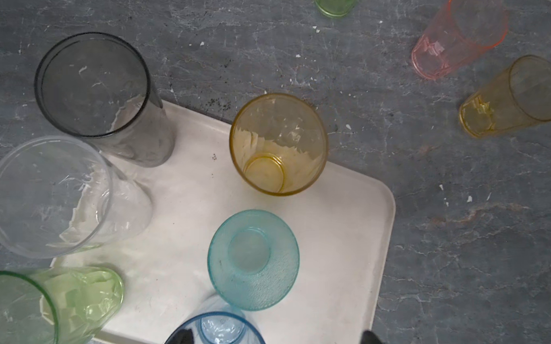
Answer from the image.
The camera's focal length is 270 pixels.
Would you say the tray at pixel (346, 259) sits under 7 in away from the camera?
no
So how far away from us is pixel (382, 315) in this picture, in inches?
Somewhere near 13.7 in.
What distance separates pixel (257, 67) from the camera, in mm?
Roughly 396 mm.
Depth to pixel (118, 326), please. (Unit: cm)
Pixel (118, 326) sits about 30.1 cm away.
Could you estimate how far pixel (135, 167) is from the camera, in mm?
The depth is 340 mm.
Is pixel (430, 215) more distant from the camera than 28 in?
no
